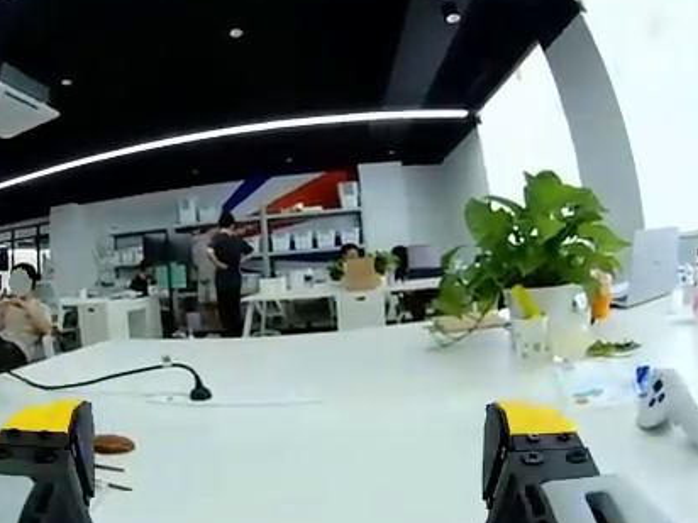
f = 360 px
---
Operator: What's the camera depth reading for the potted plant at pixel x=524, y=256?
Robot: roughly 25.6 inches
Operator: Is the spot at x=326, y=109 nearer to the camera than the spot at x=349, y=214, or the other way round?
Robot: the spot at x=326, y=109
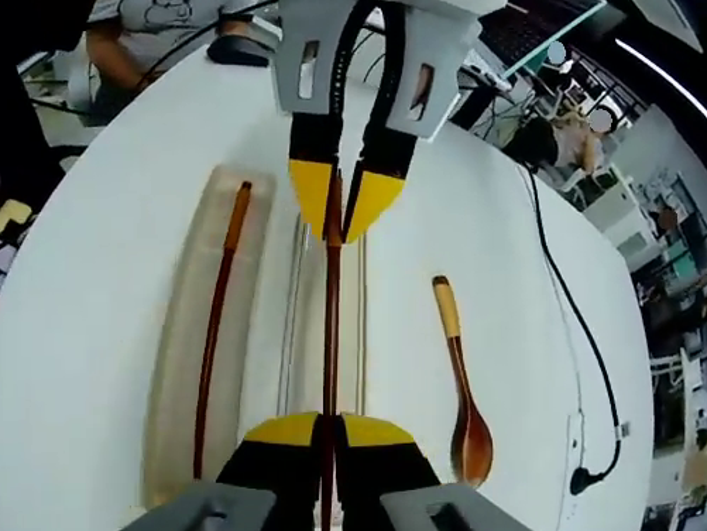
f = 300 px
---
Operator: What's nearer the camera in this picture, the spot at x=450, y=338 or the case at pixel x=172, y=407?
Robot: the case at pixel x=172, y=407
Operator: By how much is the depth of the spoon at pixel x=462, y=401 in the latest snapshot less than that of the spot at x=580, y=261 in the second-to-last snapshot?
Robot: 15.6 inches
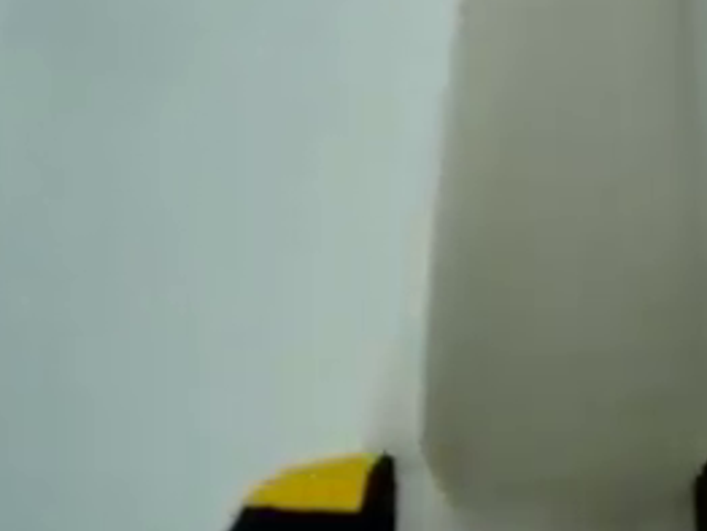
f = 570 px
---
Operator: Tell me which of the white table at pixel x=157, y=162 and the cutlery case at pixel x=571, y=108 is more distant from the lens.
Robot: the white table
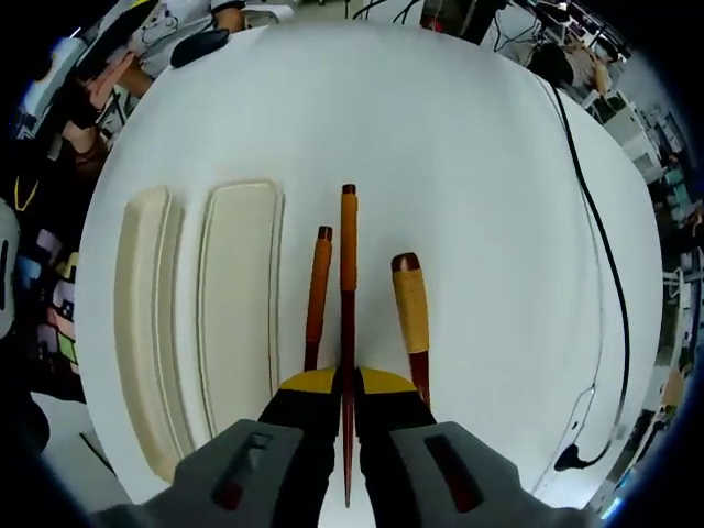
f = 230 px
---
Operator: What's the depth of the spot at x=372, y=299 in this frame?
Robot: roughly 4.9 inches
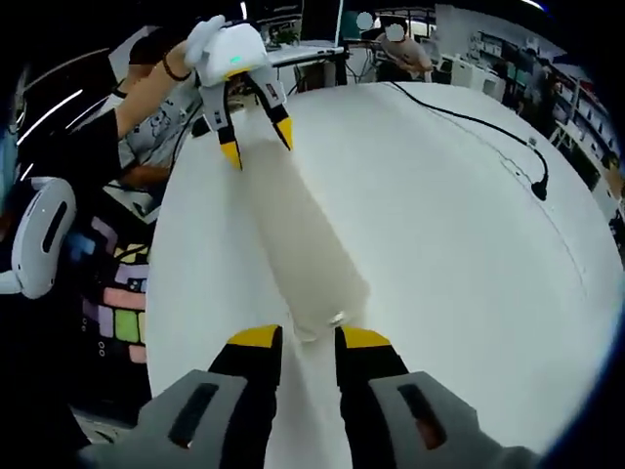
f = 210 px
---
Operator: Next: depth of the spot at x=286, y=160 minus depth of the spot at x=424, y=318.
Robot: roughly 5.4 inches
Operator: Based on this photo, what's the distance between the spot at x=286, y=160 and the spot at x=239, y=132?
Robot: roughly 7.0 inches
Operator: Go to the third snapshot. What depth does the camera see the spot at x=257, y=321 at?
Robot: roughly 6.0 inches
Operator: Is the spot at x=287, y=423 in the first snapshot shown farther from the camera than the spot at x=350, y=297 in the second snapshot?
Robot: yes
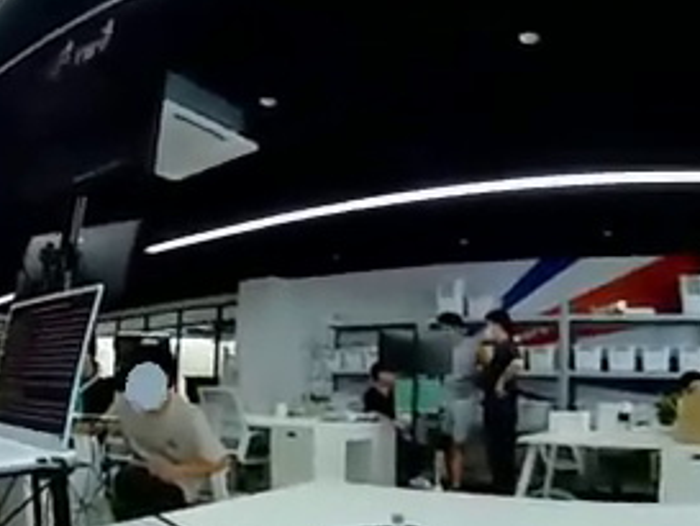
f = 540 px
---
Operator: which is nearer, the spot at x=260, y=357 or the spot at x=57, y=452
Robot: the spot at x=57, y=452
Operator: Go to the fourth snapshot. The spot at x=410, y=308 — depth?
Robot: roughly 4.7 inches
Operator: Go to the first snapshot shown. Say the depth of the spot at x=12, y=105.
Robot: roughly 67.8 inches
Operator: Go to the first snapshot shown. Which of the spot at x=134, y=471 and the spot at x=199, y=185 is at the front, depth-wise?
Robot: the spot at x=134, y=471
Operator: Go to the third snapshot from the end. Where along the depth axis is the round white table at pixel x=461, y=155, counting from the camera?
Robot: roughly 5.5 inches
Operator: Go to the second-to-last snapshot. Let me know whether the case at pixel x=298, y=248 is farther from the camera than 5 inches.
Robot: yes
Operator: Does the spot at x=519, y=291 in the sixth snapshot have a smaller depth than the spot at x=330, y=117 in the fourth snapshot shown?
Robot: no
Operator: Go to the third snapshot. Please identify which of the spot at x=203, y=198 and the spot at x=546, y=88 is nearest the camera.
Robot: the spot at x=546, y=88
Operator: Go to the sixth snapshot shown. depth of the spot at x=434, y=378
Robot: roughly 154.7 inches
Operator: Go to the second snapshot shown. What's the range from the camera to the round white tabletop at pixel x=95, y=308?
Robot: roughly 5.4 inches
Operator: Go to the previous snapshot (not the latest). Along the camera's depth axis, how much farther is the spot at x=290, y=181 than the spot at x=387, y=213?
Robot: roughly 1.9 inches
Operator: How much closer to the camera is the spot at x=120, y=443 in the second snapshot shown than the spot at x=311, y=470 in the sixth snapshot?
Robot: 124.1 inches
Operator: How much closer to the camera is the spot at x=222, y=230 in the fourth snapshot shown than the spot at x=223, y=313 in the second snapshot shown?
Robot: 1.7 inches
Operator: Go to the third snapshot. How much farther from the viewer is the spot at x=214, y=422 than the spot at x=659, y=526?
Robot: roughly 1.6 inches
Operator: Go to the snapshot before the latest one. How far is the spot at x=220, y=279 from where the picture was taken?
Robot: roughly 7.1 inches
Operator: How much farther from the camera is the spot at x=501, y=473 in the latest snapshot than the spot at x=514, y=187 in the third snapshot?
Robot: 142.6 inches
